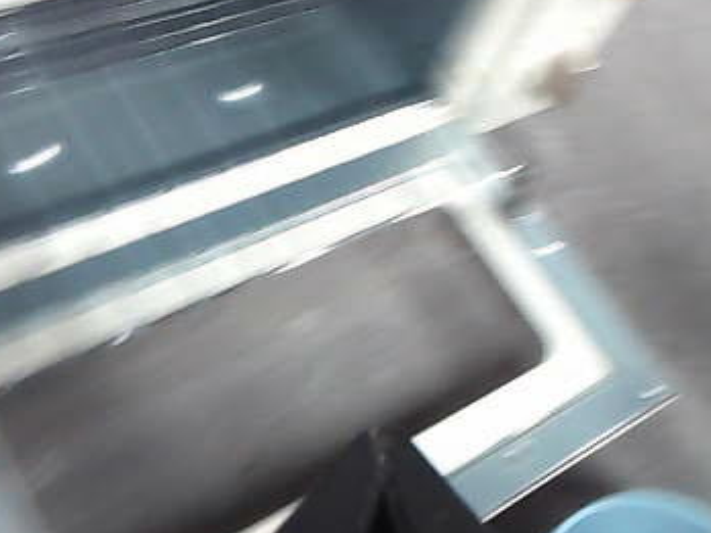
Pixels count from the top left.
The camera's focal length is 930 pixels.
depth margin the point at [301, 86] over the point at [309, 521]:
37.2 centimetres.
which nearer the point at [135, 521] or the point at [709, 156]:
The point at [135, 521].
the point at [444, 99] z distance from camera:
43.0 centimetres.
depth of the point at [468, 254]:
47.3 centimetres.
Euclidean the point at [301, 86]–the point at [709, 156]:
25.6 centimetres.
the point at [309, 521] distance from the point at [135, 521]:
29.3 centimetres.
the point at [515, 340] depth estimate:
45.5 centimetres.
